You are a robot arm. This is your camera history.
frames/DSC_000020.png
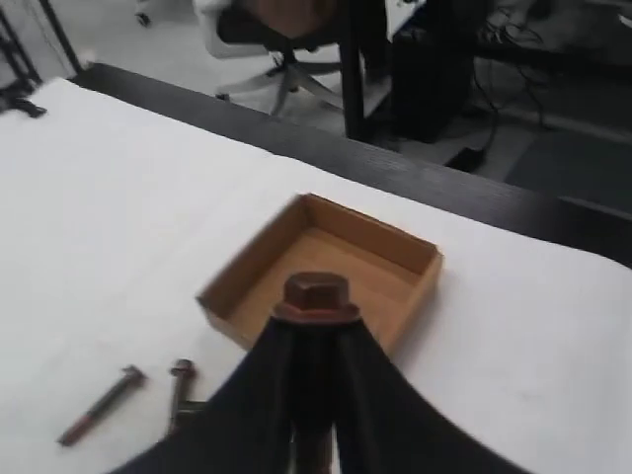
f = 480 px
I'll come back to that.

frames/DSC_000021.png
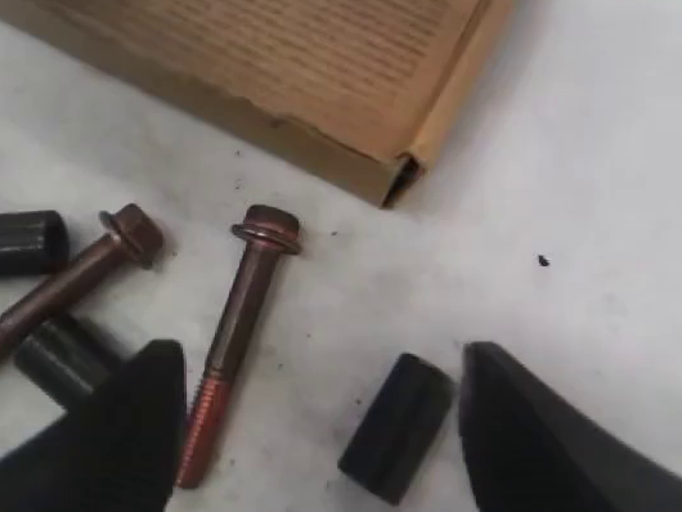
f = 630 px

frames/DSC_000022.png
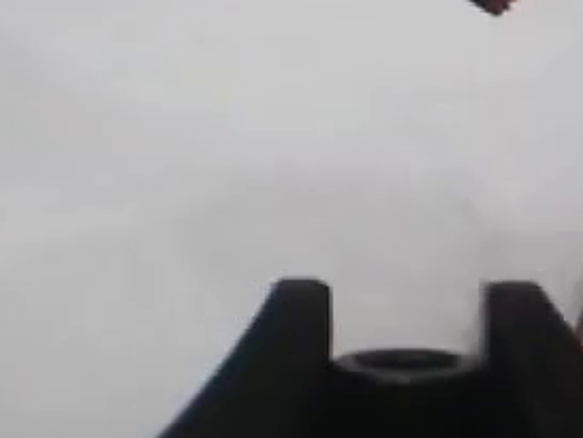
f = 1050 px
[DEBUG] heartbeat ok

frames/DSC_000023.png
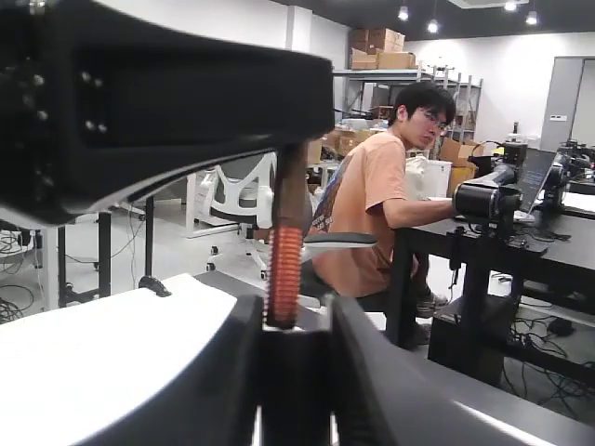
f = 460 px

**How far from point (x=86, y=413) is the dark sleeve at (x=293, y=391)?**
Roughly 46 cm.

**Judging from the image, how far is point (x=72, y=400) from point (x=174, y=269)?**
Roughly 237 cm.

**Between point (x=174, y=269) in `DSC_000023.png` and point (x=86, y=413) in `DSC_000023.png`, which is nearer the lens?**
Point (x=86, y=413) in `DSC_000023.png`.

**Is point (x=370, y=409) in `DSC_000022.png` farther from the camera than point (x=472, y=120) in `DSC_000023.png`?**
No.

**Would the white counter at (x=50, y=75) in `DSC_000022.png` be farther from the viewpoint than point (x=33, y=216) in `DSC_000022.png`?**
Yes.

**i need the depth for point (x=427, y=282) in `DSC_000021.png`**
Roughly 18 cm.

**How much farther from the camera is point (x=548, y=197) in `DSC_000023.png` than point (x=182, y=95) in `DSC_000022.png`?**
135 cm.

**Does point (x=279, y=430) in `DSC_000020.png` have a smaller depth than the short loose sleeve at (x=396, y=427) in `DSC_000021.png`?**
Yes.

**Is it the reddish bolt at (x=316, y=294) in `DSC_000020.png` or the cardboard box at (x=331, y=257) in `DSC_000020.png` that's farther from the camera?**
The cardboard box.

